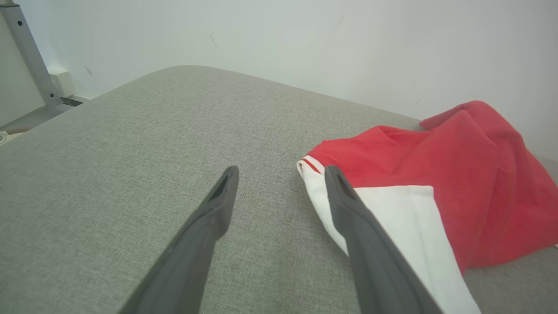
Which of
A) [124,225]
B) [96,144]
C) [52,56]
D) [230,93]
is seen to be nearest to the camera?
[124,225]

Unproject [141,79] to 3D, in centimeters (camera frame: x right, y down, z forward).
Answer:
(-24.4, -15.5, 36.0)

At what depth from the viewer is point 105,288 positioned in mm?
129

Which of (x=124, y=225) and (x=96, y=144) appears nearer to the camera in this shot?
(x=124, y=225)

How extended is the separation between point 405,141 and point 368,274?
21.8 cm

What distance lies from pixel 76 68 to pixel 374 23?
953 mm

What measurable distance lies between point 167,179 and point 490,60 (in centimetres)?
72.7

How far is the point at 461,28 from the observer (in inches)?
17.76

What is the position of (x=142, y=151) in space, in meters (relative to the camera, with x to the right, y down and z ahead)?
(-0.142, -0.016, 0.212)

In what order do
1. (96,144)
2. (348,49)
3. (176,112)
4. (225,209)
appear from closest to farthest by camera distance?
1. (225,209)
2. (96,144)
3. (176,112)
4. (348,49)

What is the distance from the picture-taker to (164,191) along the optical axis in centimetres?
18.3

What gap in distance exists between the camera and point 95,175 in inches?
7.28

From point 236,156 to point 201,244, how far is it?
16.0 centimetres

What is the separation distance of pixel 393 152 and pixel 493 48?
52.0 centimetres

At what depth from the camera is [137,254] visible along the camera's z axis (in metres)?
0.146

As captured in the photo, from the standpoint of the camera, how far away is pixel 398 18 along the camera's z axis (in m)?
0.466

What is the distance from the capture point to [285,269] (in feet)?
0.508

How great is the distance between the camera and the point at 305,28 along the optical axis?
51.5cm

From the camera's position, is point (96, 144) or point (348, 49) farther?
point (348, 49)

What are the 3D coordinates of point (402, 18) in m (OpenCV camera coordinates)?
(0.285, -0.346, 0.465)

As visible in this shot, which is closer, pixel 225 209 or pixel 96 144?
pixel 225 209

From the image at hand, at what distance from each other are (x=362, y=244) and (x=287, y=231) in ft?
0.369

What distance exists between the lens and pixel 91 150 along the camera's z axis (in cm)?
20.6
